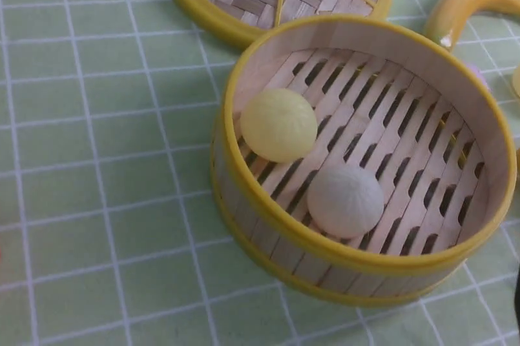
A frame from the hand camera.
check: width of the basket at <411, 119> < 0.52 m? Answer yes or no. Yes
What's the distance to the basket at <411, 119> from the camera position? Relative to the camera, the basket at <411, 119> sits at a depth of 49.0 cm.
